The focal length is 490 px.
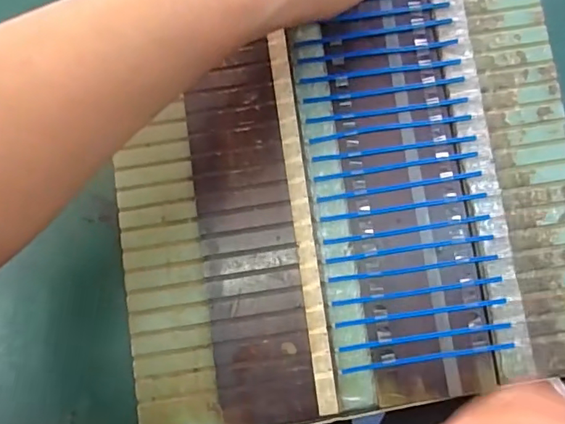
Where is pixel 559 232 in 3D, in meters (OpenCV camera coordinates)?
(0.155, 0.012, 0.259)

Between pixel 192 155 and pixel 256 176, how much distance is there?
3.9 centimetres

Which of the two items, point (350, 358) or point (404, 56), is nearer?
point (350, 358)

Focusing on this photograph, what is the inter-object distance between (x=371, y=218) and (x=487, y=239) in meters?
0.07

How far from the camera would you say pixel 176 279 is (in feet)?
0.92

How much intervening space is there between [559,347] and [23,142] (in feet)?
0.87

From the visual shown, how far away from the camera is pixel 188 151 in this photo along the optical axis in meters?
0.29

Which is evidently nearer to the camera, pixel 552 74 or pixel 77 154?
pixel 77 154

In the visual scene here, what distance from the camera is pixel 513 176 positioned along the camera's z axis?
270 millimetres

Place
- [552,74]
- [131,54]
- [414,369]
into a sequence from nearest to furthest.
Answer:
1. [131,54]
2. [414,369]
3. [552,74]

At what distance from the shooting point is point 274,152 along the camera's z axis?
11.22 inches

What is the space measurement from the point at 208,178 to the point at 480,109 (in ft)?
0.53

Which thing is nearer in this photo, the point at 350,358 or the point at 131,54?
the point at 131,54

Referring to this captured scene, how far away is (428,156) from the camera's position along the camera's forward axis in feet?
0.92

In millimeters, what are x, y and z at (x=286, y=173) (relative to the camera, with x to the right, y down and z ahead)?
(3, -21, 281)

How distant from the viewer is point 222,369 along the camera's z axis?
0.26 metres

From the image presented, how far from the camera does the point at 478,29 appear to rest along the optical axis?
29.2 centimetres

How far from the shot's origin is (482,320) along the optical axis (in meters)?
0.25

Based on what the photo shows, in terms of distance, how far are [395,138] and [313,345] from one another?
0.417 ft

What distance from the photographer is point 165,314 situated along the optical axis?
27.8 centimetres

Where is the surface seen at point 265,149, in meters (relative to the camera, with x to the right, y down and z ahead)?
(-0.008, -0.034, 0.286)

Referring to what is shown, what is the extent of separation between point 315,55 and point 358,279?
0.444 feet

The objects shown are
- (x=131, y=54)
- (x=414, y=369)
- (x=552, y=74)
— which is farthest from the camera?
(x=552, y=74)
